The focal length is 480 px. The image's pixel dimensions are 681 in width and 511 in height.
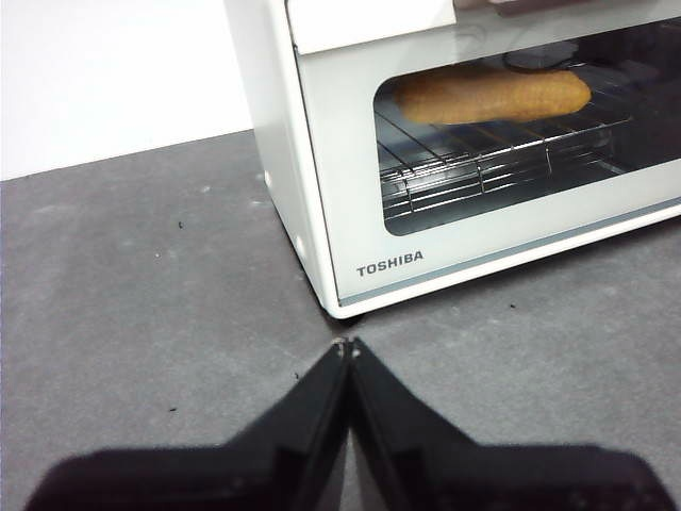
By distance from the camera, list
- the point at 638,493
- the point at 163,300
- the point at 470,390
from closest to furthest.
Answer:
1. the point at 638,493
2. the point at 470,390
3. the point at 163,300

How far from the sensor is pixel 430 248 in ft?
0.94

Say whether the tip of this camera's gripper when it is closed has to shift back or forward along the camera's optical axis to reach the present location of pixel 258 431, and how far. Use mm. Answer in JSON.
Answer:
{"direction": "back", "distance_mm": 40}

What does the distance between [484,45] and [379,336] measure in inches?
6.95

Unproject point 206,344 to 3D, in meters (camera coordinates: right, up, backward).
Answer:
(-0.095, -0.059, -0.323)

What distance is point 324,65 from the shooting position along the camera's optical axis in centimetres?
21.2

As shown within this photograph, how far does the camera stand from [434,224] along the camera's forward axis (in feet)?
0.92

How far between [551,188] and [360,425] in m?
0.24

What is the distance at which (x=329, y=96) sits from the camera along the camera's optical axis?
0.720 feet

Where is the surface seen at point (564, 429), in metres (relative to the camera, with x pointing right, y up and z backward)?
(0.105, -0.085, -0.237)

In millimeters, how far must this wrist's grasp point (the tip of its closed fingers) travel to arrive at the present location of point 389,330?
191

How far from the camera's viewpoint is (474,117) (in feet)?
1.01

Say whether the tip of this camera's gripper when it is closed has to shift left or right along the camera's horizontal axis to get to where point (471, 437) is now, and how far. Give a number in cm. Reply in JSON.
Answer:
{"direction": "right", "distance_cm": 6.0}

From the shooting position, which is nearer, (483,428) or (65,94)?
(483,428)

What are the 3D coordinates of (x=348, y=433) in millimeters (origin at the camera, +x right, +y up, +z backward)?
(0, -43, -118)

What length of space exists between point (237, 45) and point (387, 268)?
19.7cm

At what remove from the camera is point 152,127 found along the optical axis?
2.246 feet

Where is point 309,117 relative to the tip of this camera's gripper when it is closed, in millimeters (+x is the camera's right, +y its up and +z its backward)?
(-19, 93, -99)

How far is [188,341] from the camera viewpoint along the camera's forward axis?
32.8 centimetres

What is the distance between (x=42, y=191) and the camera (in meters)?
0.61

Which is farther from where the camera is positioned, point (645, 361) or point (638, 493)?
point (645, 361)

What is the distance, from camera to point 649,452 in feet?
0.73

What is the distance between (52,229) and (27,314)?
0.16 meters

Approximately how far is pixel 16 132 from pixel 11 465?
1.756 ft

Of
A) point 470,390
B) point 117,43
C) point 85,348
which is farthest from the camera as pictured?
point 117,43

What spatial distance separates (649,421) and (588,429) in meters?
0.03
